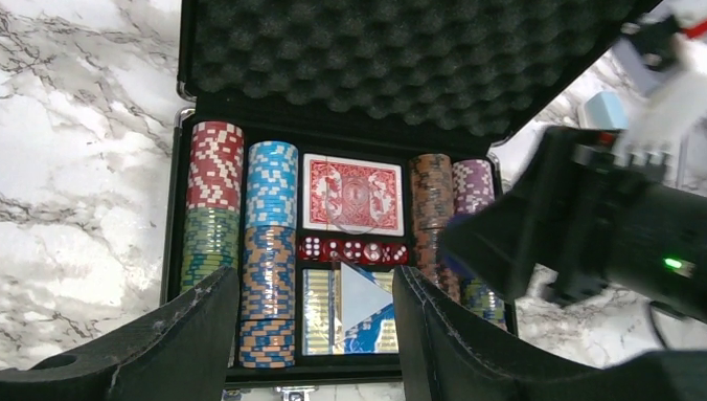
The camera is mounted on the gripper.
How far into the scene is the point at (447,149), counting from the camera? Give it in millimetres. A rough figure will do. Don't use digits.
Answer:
four hundred twenty-one millimetres
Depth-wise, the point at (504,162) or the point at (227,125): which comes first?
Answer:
the point at (227,125)
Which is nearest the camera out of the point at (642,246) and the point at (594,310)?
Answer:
the point at (642,246)
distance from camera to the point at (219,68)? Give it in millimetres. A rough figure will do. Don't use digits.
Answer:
three hundred thirty-five millimetres
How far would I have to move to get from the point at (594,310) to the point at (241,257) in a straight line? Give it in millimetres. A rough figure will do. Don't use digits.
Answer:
three hundred eighty millimetres
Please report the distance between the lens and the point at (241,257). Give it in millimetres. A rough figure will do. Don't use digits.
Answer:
three hundred thirty-four millimetres
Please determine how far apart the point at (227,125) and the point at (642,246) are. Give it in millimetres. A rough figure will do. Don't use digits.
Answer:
two hundred seventy-four millimetres
